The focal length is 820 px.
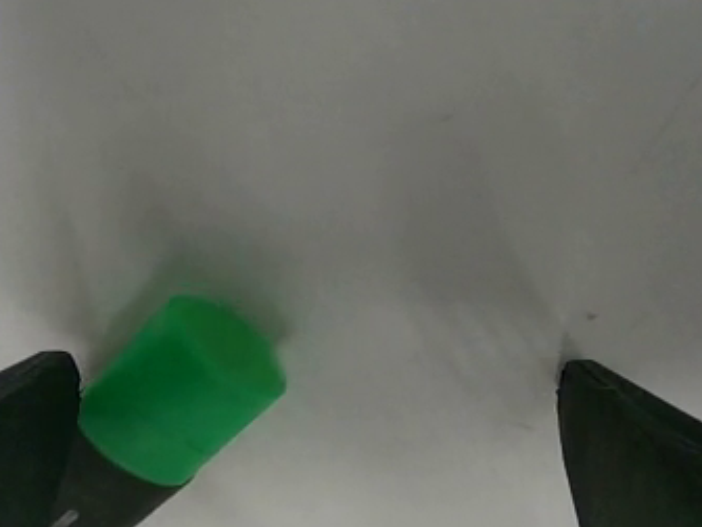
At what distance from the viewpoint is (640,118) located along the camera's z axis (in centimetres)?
12.3

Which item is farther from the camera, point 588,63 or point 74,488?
point 74,488

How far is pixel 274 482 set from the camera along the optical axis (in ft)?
0.559

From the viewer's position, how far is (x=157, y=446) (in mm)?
146

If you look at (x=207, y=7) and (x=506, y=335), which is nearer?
(x=207, y=7)

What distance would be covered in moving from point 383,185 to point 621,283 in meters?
0.044

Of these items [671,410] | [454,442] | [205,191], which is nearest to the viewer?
[671,410]

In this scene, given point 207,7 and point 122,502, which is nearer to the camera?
point 207,7

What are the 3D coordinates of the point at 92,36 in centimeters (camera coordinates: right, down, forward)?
(-4.0, -3.5, 12.5)

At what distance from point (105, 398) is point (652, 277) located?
97 mm

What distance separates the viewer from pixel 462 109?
125mm

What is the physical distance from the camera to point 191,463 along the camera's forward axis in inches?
5.93

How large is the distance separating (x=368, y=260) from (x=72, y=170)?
52 mm

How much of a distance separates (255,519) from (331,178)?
0.084 m

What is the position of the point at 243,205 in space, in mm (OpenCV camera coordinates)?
(-18, -10, 138)

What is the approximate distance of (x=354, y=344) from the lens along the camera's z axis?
15.0 cm

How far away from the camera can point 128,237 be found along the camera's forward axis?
5.63 inches

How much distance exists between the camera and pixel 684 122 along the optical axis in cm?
12.3

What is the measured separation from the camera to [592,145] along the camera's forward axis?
126mm

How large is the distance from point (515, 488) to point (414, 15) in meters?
0.096

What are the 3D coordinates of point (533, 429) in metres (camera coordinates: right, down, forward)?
(0.035, 0.032, 0.156)

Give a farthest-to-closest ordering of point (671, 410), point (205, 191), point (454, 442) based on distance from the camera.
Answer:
point (454, 442) > point (205, 191) > point (671, 410)
